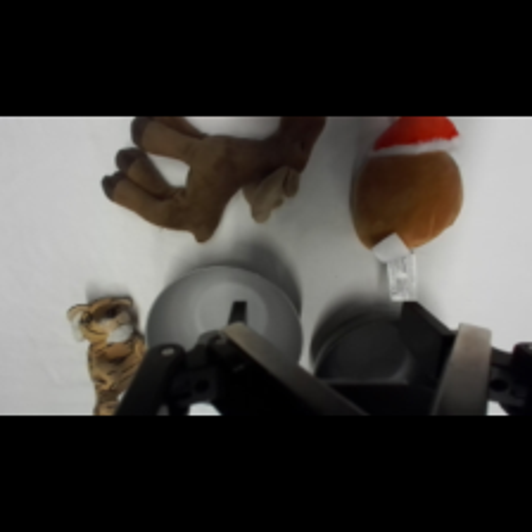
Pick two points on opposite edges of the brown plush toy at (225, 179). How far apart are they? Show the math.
Real size ~ 19.6 cm
Opposite edges: (105, 179), (298, 179)
Size in the image = 298 - 105 = 193 px
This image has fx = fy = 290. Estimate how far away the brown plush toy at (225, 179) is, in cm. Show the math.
Distance from the camera = focal length * real size / size in the image = 290 * 19.6 / 193 = 29.5 cm
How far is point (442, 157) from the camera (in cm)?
25.7
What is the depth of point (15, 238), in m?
0.350
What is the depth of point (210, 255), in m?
0.349
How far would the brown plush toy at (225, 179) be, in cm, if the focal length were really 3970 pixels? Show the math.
Distance from the camera = focal length * real size / size in the image = 3970 * 19.6 / 193 = 403.2 cm
